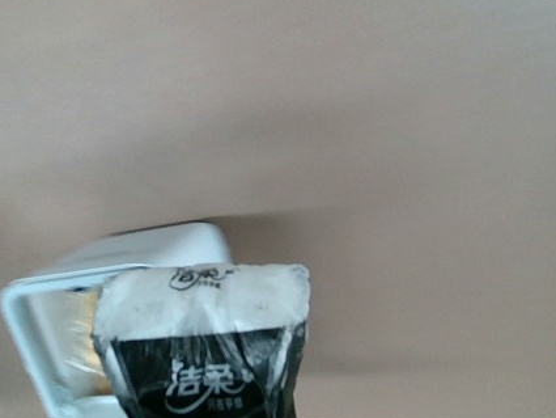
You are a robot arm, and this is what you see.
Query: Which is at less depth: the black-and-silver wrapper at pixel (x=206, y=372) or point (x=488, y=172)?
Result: The black-and-silver wrapper at pixel (x=206, y=372)
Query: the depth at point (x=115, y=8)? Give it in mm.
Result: Approximately 411 mm
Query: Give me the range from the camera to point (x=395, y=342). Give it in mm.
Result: Approximately 439 mm
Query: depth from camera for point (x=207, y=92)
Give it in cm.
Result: Approximately 41.3 cm
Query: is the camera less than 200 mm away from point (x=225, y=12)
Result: No
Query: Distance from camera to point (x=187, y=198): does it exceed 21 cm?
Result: Yes
